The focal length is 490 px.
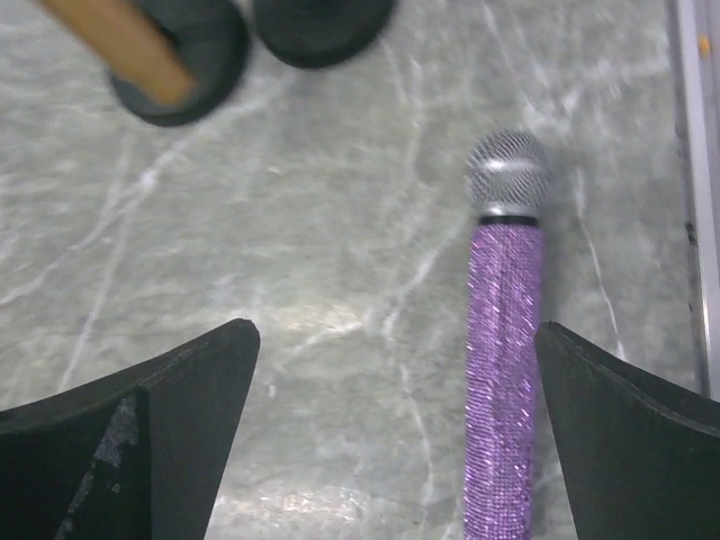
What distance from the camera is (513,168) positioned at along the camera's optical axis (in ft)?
0.85

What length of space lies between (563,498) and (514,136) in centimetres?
21.0

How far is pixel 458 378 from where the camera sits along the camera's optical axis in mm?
298

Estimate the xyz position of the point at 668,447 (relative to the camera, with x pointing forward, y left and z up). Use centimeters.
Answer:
(6.6, -4.5, -2.6)

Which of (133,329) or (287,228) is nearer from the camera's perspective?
(287,228)

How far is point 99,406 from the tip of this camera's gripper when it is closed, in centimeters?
8.4

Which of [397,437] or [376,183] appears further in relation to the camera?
[376,183]

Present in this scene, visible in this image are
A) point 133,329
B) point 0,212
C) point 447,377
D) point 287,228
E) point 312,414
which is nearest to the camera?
point 447,377

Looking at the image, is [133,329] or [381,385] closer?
[381,385]

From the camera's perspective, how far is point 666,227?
0.897 ft

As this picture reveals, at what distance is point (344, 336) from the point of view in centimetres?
32.3

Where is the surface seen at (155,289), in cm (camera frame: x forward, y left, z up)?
(37.0, 14.7, -1.4)

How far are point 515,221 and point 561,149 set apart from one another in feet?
0.25

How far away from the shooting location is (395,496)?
11.83 inches

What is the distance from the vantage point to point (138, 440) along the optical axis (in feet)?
0.30

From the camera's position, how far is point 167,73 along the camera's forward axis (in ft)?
0.88

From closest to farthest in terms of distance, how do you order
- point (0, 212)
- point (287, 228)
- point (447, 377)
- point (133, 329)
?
1. point (447, 377)
2. point (287, 228)
3. point (133, 329)
4. point (0, 212)

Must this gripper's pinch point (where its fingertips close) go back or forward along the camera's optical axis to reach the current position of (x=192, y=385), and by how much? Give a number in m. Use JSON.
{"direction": "back", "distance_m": 0.036}

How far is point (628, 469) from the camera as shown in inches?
3.17

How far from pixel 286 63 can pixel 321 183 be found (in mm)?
97

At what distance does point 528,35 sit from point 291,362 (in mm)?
269

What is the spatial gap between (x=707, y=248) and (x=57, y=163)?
18.61 inches

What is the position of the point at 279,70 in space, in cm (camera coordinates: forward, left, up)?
(36.5, 5.8, 14.7)

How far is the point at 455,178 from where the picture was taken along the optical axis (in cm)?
31.6

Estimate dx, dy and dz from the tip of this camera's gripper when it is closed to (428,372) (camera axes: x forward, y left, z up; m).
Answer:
(0.155, -0.033, -0.047)

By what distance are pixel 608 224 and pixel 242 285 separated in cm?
24.5

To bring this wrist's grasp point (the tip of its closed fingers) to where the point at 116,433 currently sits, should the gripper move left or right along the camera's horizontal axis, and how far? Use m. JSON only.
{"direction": "left", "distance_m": 0.051}
